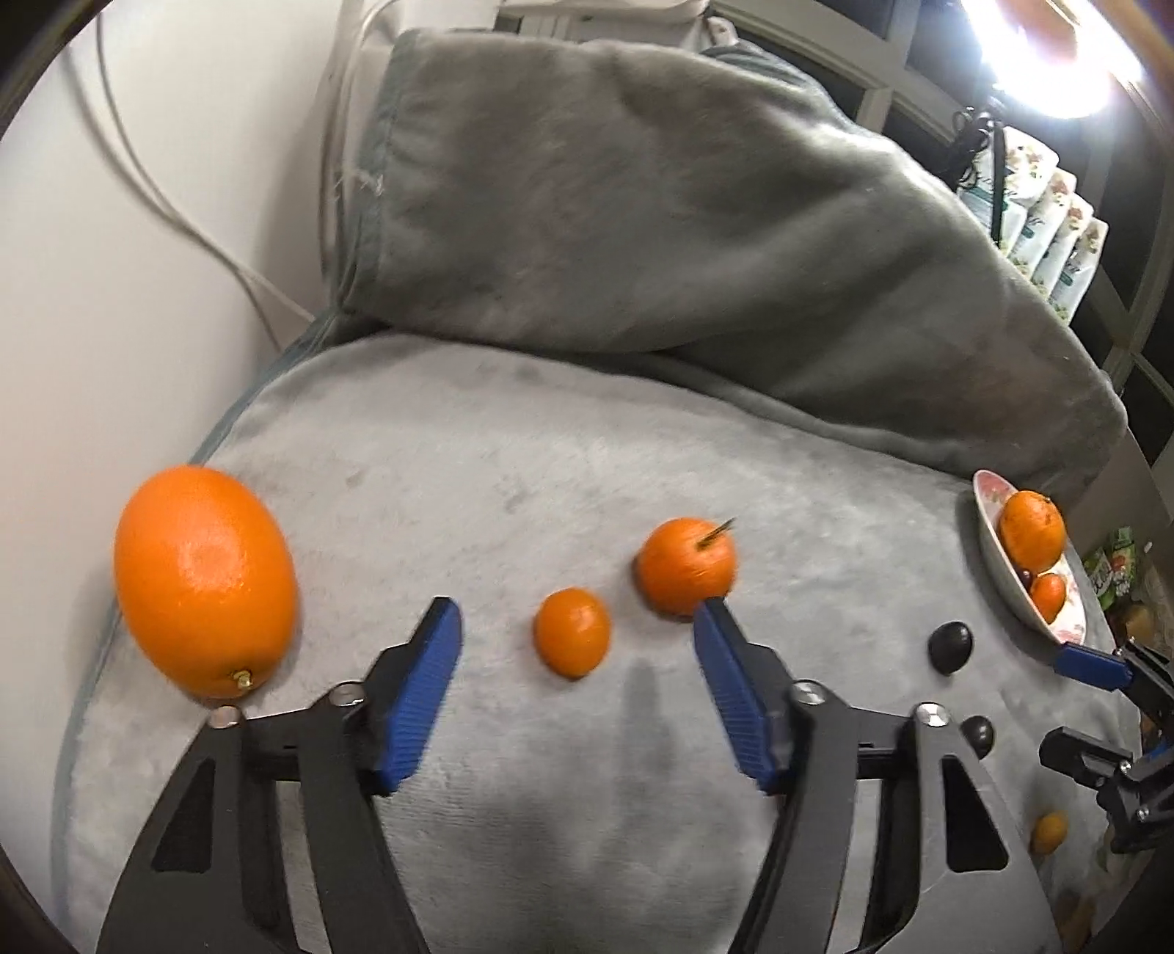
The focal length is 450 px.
Edge to edge, how wide is the small orange fruit at pixel <687, 564>? Roughly is fine.
Around 38 millimeters across.
Depth to the small orange fruit at pixel <687, 564>, please. Roughly is fine.
I'd say 153 millimeters.
